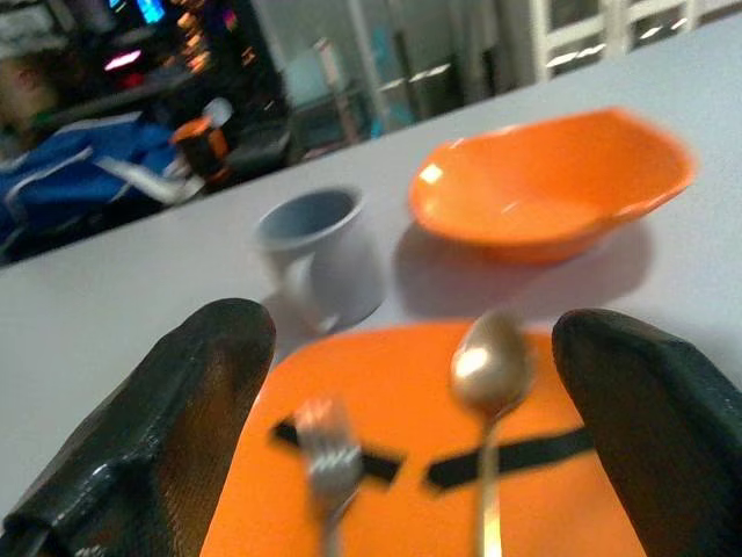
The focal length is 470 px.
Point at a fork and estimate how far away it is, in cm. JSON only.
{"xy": [328, 443], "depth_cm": 25.6}
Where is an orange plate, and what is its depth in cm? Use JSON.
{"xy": [535, 192], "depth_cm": 41.4}
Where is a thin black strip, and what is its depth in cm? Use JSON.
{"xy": [452, 472], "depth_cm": 22.6}
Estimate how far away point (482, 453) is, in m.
0.227
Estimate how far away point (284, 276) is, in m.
0.313
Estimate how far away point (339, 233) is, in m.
0.310
